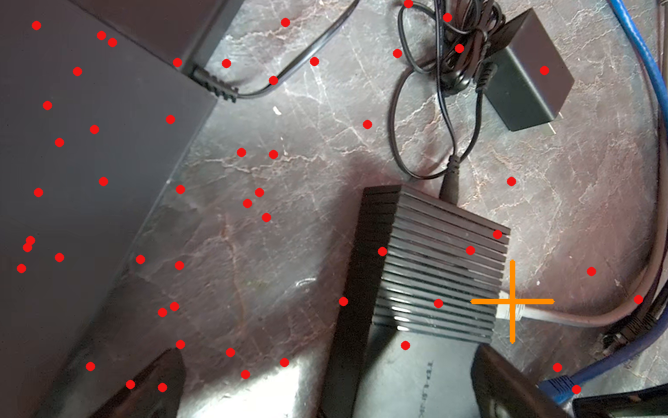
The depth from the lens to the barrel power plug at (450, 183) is 142 millimetres.
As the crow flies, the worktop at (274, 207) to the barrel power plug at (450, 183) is 84 millimetres.
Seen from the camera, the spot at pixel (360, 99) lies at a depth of 140 millimetres.
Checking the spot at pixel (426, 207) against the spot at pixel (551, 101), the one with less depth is the spot at pixel (426, 207).
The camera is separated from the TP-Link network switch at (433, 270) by 124 millimetres.
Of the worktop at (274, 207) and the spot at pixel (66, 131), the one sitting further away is the worktop at (274, 207).
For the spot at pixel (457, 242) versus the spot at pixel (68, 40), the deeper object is the spot at pixel (457, 242).
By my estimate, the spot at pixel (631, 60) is 252 millimetres from the camera.
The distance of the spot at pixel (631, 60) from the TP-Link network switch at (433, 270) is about 288 millimetres.
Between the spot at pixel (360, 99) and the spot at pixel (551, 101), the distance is 108 millimetres.
